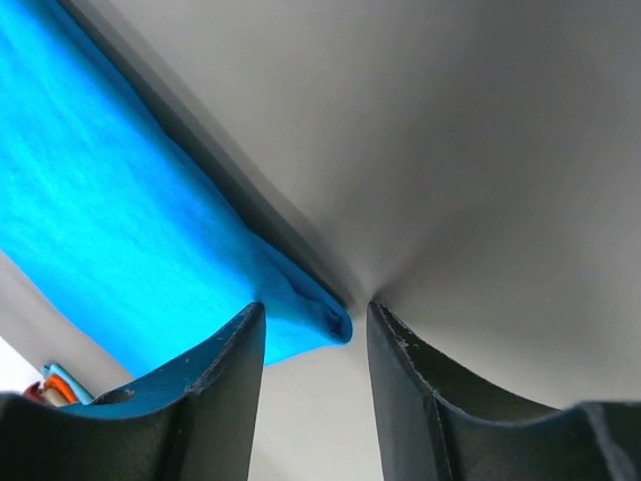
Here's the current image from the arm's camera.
Let me know how far beyond point column 275, row 172 point column 58, row 156 sits along the viewing direction.

31 millimetres

Let me know how far beyond point column 230, row 62 point column 120, row 316 sits along the viewing direction.

124 millimetres

Let me know how far beyond point column 410, row 363 the shirt located at column 90, row 201 sits along the viewing direction.

83 millimetres

Let me know how far beyond point column 454, row 130 point column 277, row 250 sits along the viewing direction.

55 millimetres

